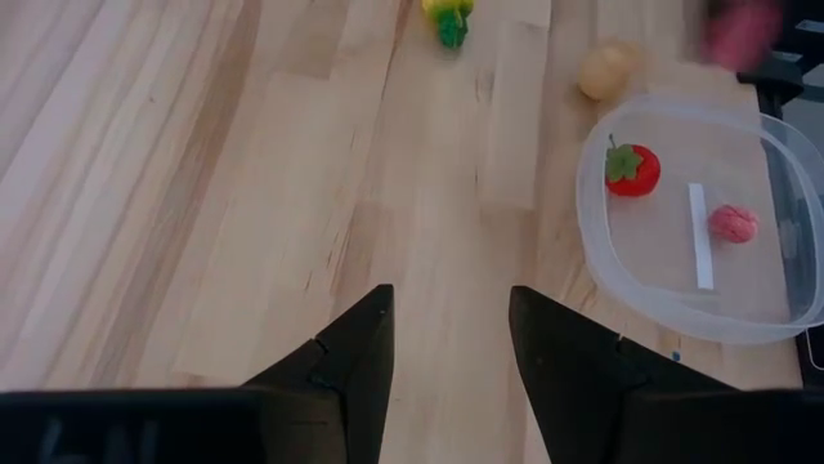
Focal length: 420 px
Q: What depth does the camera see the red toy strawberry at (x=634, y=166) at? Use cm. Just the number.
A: 30.6
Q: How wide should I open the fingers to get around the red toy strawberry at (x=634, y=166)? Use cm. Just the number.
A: 3.9
